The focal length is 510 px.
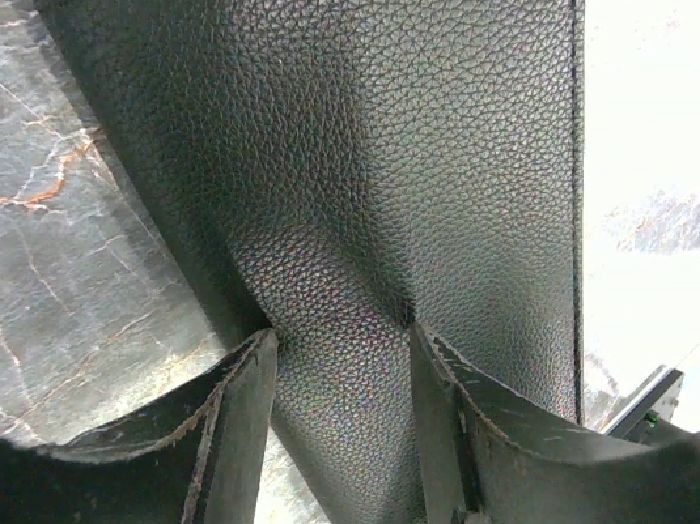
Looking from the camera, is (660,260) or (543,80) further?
(660,260)

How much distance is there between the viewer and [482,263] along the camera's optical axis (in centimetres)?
16.5

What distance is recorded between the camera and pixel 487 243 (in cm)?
16.3

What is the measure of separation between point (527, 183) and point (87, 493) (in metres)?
0.147

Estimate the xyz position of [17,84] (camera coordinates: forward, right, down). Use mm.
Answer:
(105, -68, -37)

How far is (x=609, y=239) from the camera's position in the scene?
0.323 meters

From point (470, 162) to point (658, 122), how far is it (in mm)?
241

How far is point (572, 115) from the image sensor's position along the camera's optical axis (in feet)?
0.515

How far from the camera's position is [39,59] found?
10.6cm

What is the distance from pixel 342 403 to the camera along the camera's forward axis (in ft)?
0.544

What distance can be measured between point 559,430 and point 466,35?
0.102 metres

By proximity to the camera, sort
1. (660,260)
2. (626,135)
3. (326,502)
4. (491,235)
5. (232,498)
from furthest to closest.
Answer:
1. (660,260)
2. (626,135)
3. (326,502)
4. (491,235)
5. (232,498)

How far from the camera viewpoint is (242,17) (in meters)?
0.109

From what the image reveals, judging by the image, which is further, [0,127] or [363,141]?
[363,141]

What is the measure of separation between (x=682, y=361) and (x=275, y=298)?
1.849 feet

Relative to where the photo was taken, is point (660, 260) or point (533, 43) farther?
point (660, 260)

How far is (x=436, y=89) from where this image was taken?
135 millimetres

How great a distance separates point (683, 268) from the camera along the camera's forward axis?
0.448 m

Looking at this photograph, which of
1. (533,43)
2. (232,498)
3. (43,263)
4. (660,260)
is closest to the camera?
(232,498)

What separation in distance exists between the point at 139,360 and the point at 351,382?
6.4cm

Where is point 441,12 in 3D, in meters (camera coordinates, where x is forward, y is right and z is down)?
(0.128, 0.023, -0.062)

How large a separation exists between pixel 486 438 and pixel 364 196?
78 mm

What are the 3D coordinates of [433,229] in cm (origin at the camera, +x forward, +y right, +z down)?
(15.2, 2.5, -1.0)
